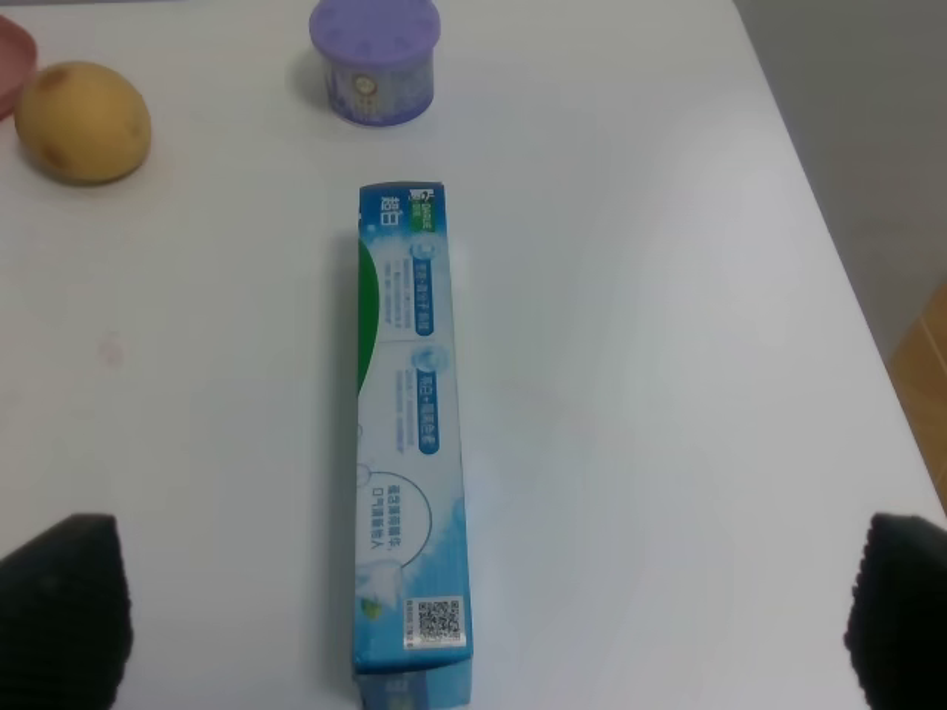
- How far does the purple lidded cup sit to either side of the jaws?
a. right 5.3 centimeters
b. left 5.3 centimeters
- b.
- Teleop check — nudging the hand 10 centimeters forward, would it still be short of the toothpaste carton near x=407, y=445?
a. Yes
b. No
- a.
- Which vertical way does the arm shift, in its camera's picture, to aim straight at the purple lidded cup?
a. up
b. down
- a.
- The distance from the gripper fingertips to the tan-brown fruit is what?
a. 89.3 centimeters
b. 187.2 centimeters
c. 20.3 centimeters
d. 42.6 centimeters
- d.
- What forward advance puts the fingertips level with the purple lidded cup?
a. 41.3 centimeters
b. 66.2 centimeters
c. 25.8 centimeters
d. 106.0 centimeters
- a.
